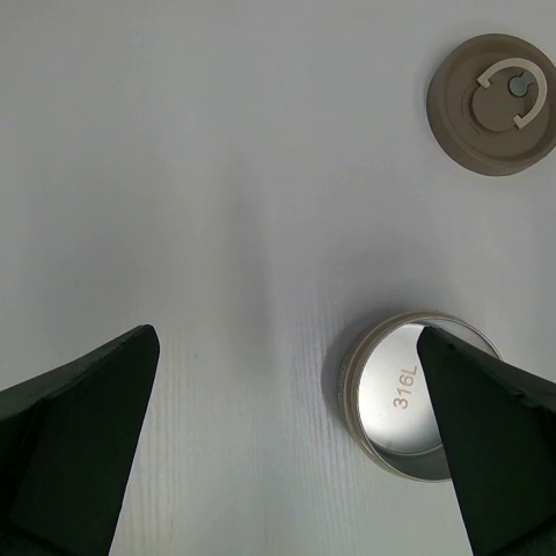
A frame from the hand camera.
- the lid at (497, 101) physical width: 11.2 cm.
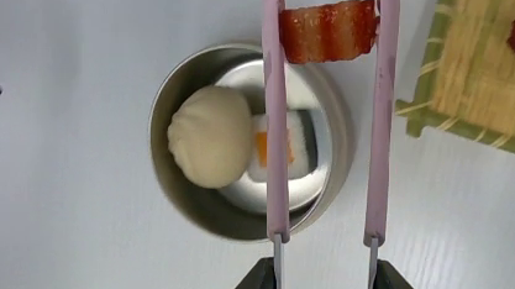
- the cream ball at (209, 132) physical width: 4.8 cm.
